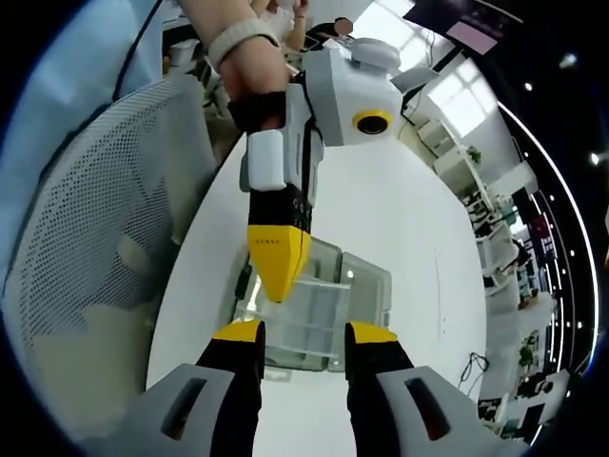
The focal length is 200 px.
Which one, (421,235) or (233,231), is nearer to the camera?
(233,231)

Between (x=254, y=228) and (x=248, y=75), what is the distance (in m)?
0.103

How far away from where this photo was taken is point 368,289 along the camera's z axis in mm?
288

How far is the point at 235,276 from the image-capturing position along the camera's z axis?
23.2 centimetres

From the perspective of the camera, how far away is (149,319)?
6.74 inches

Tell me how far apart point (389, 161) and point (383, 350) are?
61.1 centimetres

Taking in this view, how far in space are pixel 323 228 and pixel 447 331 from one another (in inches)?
18.22

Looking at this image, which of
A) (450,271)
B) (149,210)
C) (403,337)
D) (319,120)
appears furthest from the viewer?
(450,271)

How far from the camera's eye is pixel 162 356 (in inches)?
5.89

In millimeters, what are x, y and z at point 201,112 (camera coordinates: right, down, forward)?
(-125, -145, 188)

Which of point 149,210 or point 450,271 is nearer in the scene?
point 149,210

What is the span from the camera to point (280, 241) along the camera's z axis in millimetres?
105

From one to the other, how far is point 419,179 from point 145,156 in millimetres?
777

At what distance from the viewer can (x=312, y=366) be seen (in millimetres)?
188

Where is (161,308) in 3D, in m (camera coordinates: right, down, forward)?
(-0.162, 0.086, 0.173)

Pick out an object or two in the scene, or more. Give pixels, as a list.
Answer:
- box [314, 319]
- mesh chair [94, 238]

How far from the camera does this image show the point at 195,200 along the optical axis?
10.08 inches

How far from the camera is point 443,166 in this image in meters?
2.991
